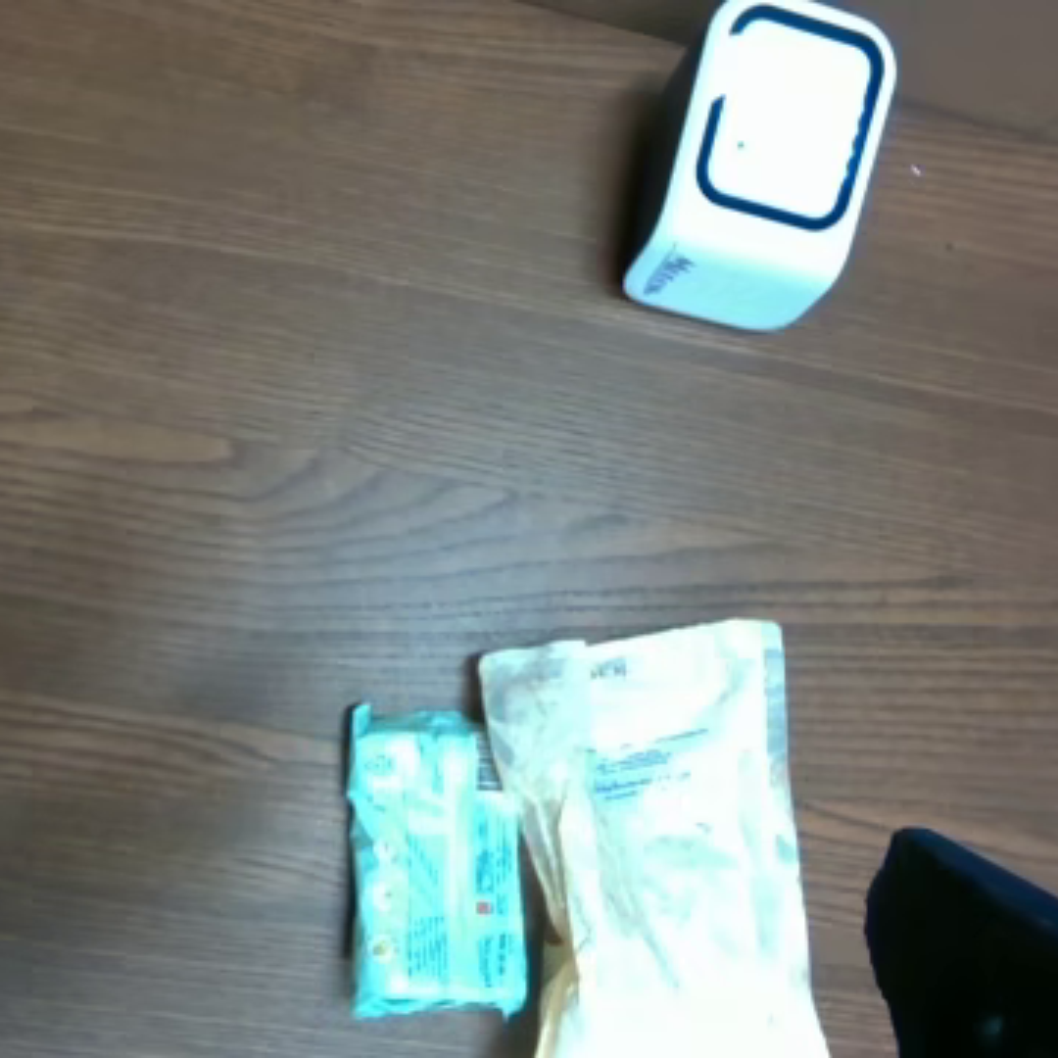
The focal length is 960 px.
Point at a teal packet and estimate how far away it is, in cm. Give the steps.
Location: (439, 936)
Edges: (352, 861), (514, 857)
Apparent size = sqrt((514 - 352)^2 + (861 - 857)^2) = 162 px
Physical size ≈ 6.7 cm
Distance from the camera = focal length * physical size / apparent size = 960 * 6.7 / 162 = 39.7 cm
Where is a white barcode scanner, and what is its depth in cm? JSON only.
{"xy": [777, 98], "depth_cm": 41.3}
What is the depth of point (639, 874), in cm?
39.9
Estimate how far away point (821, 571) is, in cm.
47.0
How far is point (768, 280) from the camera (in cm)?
43.4
